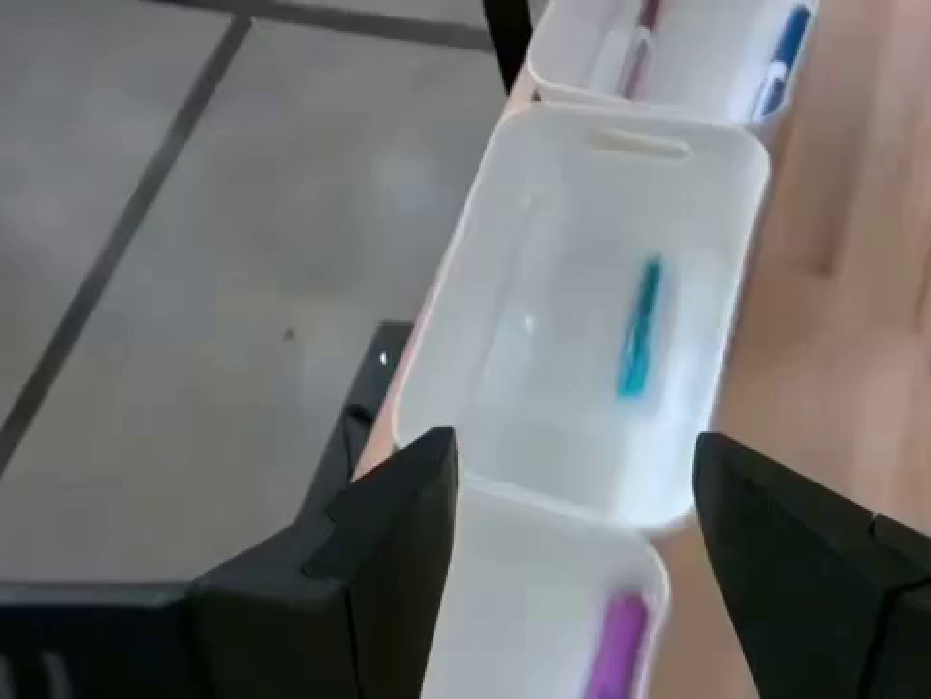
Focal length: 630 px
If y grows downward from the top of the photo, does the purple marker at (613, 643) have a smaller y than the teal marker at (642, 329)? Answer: No.
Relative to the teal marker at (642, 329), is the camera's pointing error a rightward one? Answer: No.
